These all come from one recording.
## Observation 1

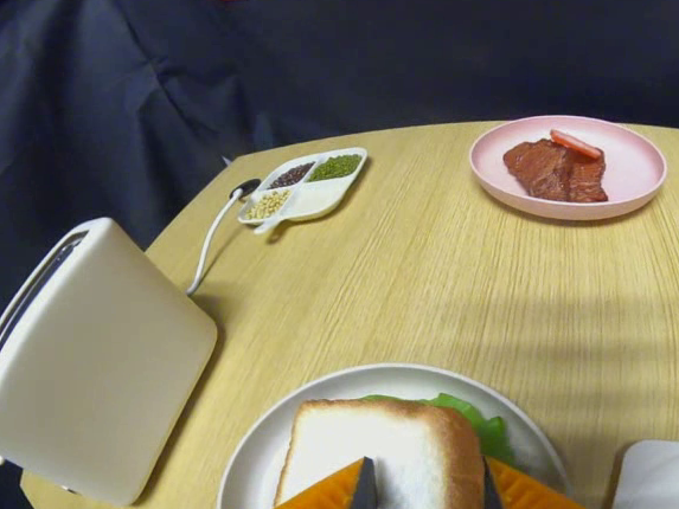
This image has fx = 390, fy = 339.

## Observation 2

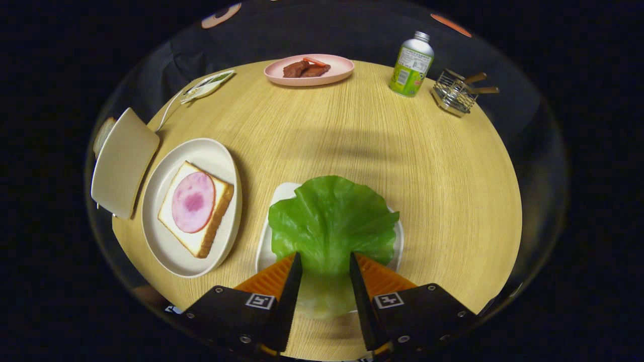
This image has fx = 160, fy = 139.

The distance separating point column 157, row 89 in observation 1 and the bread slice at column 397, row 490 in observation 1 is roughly 1065 mm.
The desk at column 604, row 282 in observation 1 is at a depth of 233 mm.
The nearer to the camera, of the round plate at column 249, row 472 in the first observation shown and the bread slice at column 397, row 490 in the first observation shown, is the bread slice.
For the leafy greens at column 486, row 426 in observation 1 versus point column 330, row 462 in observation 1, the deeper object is the leafy greens at column 486, row 426 in observation 1.
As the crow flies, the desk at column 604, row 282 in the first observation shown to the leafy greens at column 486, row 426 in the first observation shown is 156 mm.
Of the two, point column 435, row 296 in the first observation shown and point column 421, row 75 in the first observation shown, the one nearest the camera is point column 435, row 296 in the first observation shown.
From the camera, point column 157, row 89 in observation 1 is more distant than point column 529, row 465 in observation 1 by 689 mm.
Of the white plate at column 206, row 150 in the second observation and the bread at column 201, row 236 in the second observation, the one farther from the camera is the white plate.
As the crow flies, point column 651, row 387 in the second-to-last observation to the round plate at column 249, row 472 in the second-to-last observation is 255 mm.
